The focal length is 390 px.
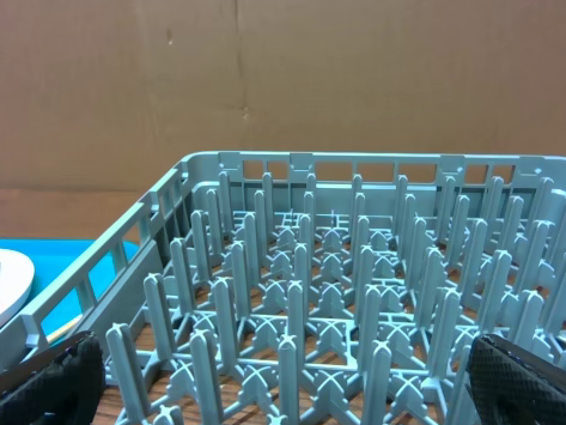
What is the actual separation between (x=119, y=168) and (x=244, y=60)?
0.279 m

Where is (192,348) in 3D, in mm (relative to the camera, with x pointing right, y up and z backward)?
(-56, -85, -241)

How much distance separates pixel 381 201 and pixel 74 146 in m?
0.504

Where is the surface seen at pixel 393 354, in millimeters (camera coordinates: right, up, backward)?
(87, -111, -303)

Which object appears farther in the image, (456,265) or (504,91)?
(504,91)

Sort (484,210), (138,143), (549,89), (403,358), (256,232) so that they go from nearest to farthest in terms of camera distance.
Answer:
(403,358) → (256,232) → (484,210) → (549,89) → (138,143)

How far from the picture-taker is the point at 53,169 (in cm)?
66.8

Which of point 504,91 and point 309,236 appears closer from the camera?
point 309,236

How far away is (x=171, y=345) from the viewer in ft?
1.039

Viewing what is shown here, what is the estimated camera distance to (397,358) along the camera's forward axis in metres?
0.301

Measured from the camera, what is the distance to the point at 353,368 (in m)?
0.291

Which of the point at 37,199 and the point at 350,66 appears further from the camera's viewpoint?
the point at 37,199

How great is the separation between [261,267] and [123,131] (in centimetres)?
34.5

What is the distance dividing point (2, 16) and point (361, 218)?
598 millimetres

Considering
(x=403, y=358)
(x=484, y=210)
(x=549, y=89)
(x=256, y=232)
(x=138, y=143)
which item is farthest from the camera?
(x=138, y=143)

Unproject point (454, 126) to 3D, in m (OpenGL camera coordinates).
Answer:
(0.245, 0.123, -0.551)

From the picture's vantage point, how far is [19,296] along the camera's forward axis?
367 millimetres

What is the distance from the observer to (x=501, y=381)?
81 mm

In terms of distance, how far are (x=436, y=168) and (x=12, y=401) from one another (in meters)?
0.487

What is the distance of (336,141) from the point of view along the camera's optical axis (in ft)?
1.915

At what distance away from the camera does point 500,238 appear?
17.43 inches

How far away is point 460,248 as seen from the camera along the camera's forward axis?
43.2 cm
